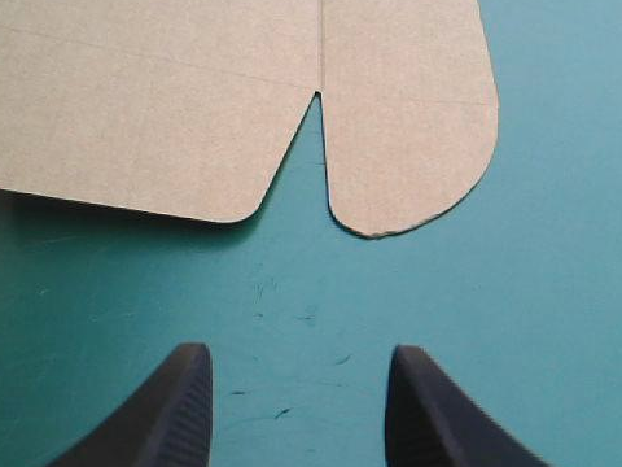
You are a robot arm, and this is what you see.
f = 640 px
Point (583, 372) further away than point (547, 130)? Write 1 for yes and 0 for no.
0
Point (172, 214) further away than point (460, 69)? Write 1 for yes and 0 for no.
0
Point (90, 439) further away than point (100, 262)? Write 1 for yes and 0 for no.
0
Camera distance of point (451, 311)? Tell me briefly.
11.0 inches from the camera.
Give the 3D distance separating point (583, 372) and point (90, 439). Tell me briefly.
About 9.3 inches.
